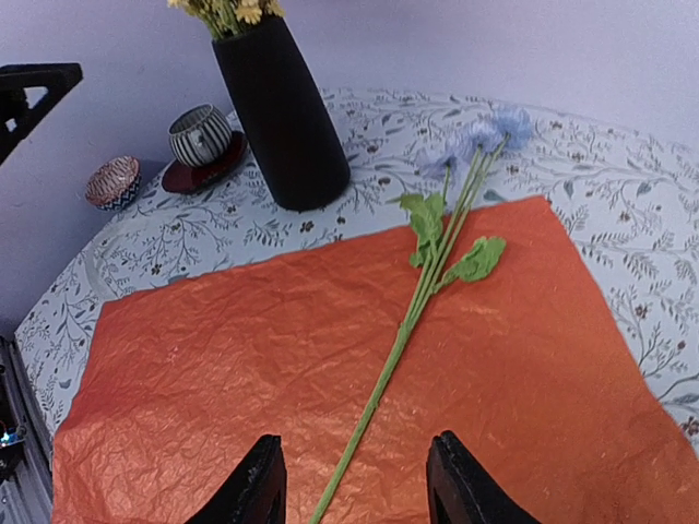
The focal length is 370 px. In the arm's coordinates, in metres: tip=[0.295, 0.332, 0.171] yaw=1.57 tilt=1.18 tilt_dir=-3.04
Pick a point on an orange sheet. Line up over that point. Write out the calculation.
Orange sheet: pixel (210, 362)
Where the gripper would land: (416, 495)
Error right in the image ≈ -0.177 m
Error up in the image ≈ 0.120 m
Image right, in the arm's axes = (cos(yaw), sin(yaw)) = (cos(1.57), sin(1.57)) = (0.001, 1.000)
Image up, in the arm's axes = (-sin(yaw), cos(yaw)) = (-1.000, 0.001)
Move = error right × image right + error up × image up = -0.177 × (0.001, 1.000) + 0.120 × (-1.000, 0.001) = (-0.120, -0.177) m
New position = tip + move = (0.295, 0.332) + (-0.120, -0.177) = (0.175, 0.155) m
Distance to move = √((-0.120)² + (-0.177)²) = 0.214 m
Lined up already (within 0.02 m)? 0.214 ≥ 0.02, so no
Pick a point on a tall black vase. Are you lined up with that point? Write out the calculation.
Tall black vase: pixel (275, 97)
Where the gripper would land: (416, 495)
Error right in the image ≈ -0.075 m
Error up in the image ≈ 0.308 m
Image right, in the arm's axes = (cos(yaw), sin(yaw)) = (cos(1.57), sin(1.57)) = (0.001, 1.000)
Image up, in the arm's axes = (-sin(yaw), cos(yaw)) = (-1.000, 0.001)
Move = error right × image right + error up × image up = -0.075 × (0.001, 1.000) + 0.308 × (-1.000, 0.001) = (-0.308, -0.075) m
New position = tip + move = (0.295, 0.332) + (-0.308, -0.075) = (-0.013, 0.257) m
Distance to move = √((-0.308)² + (-0.075)²) = 0.317 m
Lined up (within 0.02 m)? 0.317 ≥ 0.02, so no
